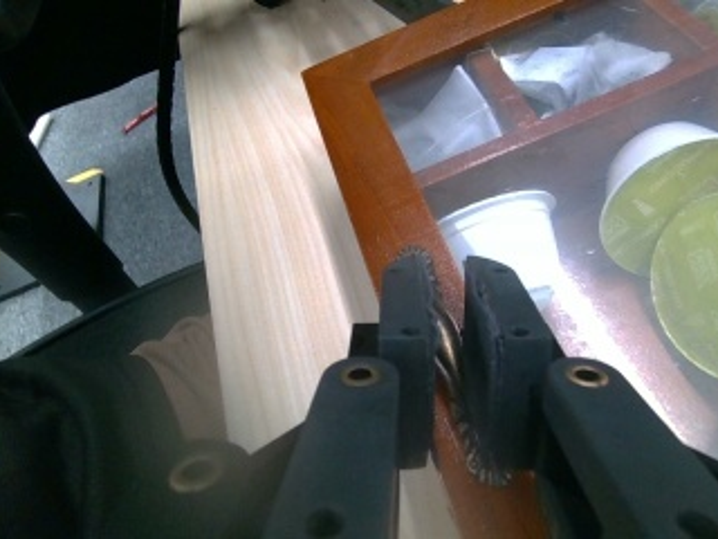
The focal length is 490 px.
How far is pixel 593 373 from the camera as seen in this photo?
0.229 ft

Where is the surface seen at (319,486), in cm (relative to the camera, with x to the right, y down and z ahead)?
(-0.4, 2.3, 5.3)

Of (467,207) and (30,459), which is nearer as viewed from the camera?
(467,207)

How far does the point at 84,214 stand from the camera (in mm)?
1387

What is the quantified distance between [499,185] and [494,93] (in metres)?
0.040

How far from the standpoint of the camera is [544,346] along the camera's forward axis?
0.246ft

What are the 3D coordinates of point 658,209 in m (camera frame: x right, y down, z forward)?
(0.081, -0.016, 0.125)

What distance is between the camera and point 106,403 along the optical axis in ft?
0.916

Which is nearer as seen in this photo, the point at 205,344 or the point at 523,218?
the point at 523,218

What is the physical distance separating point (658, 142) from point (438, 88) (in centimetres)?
7.3

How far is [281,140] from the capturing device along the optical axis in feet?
0.877

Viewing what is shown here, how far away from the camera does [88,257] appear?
429 millimetres

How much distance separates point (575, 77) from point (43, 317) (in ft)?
4.495

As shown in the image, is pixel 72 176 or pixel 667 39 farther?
pixel 72 176

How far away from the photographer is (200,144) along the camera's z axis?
287mm

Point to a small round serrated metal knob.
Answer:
(443,337)

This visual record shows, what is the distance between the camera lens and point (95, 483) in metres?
0.248

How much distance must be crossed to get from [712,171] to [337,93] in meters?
0.119
